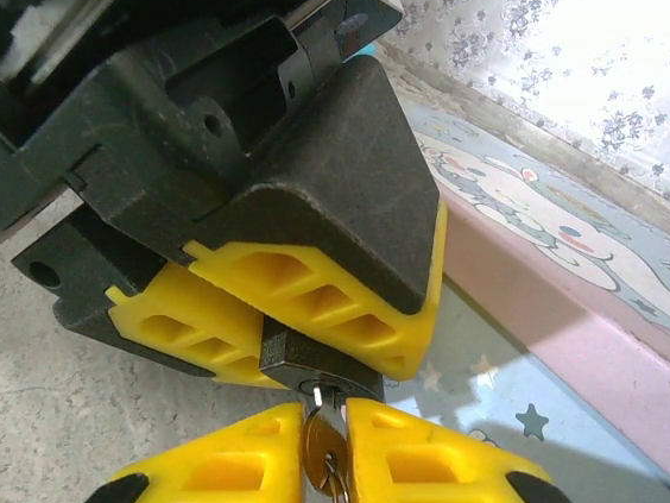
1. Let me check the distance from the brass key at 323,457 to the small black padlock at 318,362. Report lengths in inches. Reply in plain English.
Straight-line distance, the brass key at 323,457 to the small black padlock at 318,362: 0.8 inches.
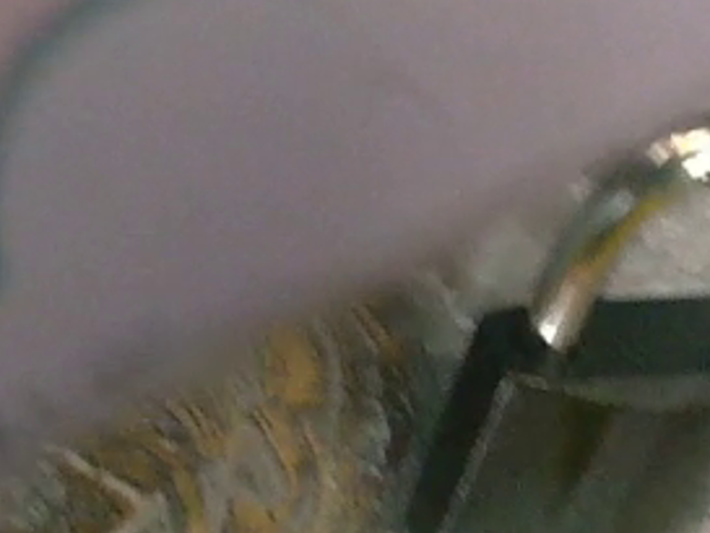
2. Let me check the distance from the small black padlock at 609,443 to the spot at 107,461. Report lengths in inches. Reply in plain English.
Straight-line distance, the small black padlock at 609,443 to the spot at 107,461: 1.9 inches.
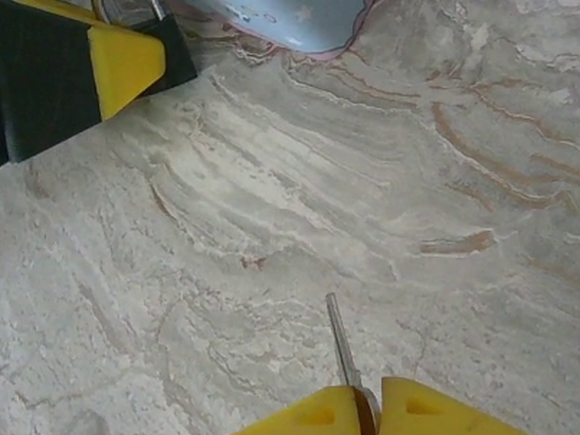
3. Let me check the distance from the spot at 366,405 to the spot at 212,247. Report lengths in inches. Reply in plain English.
Straight-line distance, the spot at 366,405 to the spot at 212,247: 6.2 inches.
